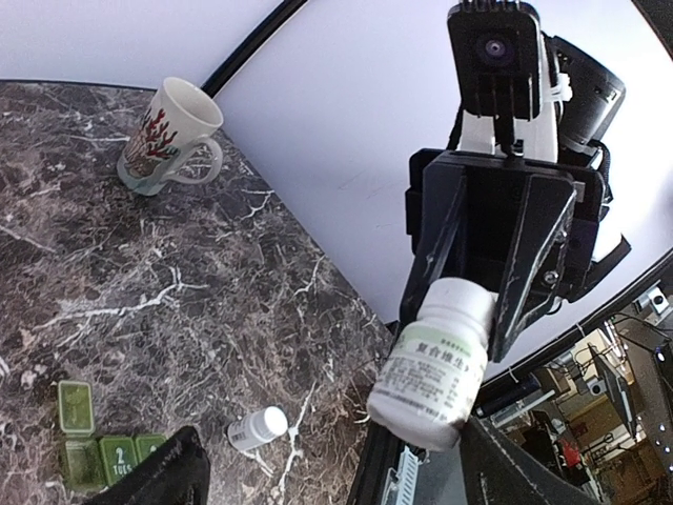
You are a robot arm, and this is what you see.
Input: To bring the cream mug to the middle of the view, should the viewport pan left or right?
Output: left
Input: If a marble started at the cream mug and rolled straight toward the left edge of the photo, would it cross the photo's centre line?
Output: no
